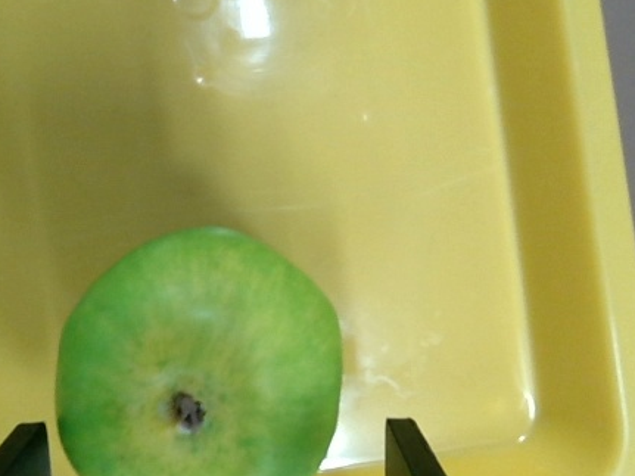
Measured along the approach axis, the fingertips are short of the tray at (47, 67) by 44 millimeters.
To reach the tray, the hand has to go left.
Aiming the end effector at the apple requires, in the camera image, a move up.
Measured sideways from the fingers, the position of the apple is 2 millimeters left.
